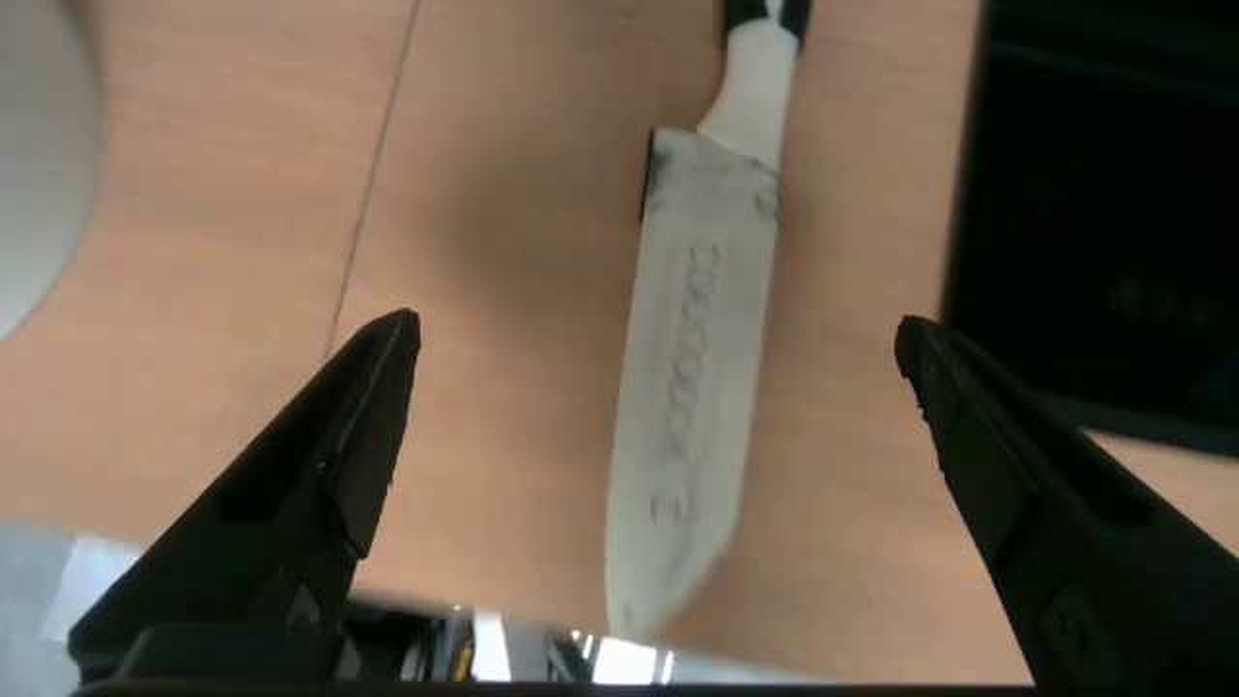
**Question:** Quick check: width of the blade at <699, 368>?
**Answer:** roughly 3.9 cm

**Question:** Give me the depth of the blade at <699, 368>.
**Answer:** roughly 19.1 cm

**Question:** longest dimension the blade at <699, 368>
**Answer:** roughly 14.7 cm

